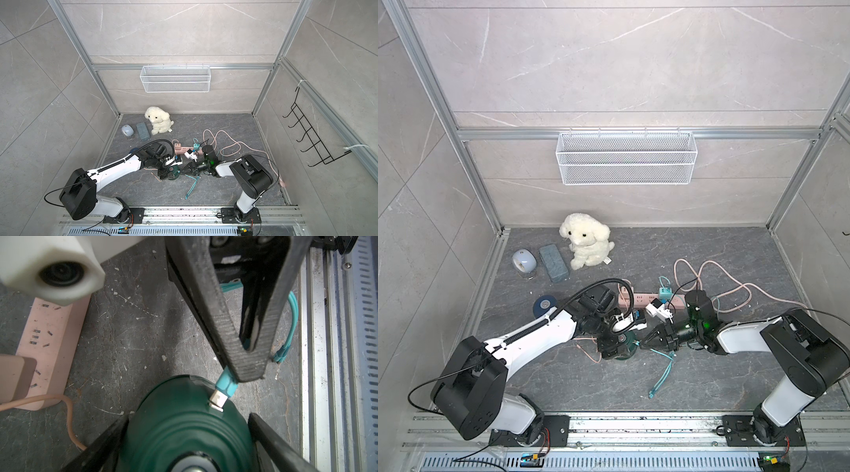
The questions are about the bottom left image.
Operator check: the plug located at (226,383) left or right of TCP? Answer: right
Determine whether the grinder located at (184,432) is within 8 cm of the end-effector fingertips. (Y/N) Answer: Y
